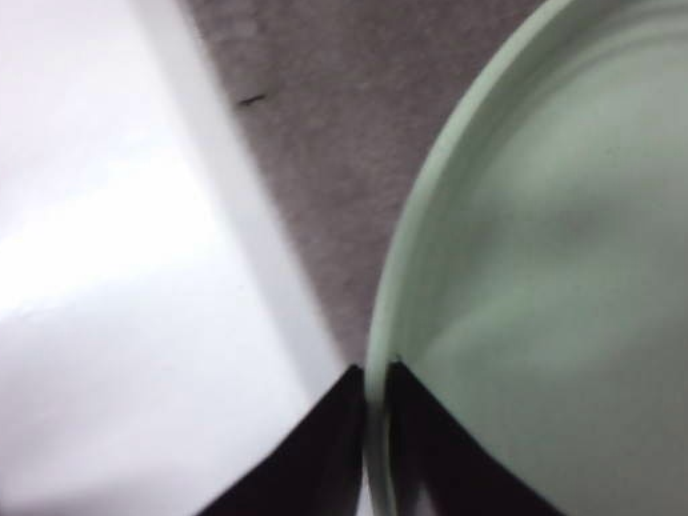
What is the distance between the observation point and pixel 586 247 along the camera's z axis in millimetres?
131

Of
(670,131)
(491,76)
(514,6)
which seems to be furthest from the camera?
(514,6)

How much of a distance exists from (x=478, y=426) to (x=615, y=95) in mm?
77

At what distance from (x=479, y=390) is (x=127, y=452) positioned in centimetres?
12.2

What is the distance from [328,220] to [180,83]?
0.063 metres

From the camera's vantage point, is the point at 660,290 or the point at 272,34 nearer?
the point at 660,290

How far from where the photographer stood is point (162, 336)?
0.195 metres

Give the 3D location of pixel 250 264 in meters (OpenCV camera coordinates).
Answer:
(-0.030, 0.002, 0.192)

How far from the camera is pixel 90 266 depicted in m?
0.195

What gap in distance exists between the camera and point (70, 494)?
199mm

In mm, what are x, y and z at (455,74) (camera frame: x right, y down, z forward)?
(35, -58, 186)

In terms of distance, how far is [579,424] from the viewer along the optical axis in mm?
140

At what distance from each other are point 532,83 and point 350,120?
83mm

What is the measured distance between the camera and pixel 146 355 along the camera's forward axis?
19.6 centimetres

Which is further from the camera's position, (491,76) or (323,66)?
(323,66)

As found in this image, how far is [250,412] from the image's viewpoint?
195 mm

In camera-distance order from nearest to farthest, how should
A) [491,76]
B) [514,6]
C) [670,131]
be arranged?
[491,76], [670,131], [514,6]

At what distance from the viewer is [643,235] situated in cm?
13.4

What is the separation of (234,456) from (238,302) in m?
0.049

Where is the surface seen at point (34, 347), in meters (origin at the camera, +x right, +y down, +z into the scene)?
(-0.098, 0.028, 0.197)

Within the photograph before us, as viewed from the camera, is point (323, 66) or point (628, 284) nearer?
point (628, 284)

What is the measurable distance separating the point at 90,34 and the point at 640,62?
0.524 ft

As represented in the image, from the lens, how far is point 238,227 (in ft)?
0.629
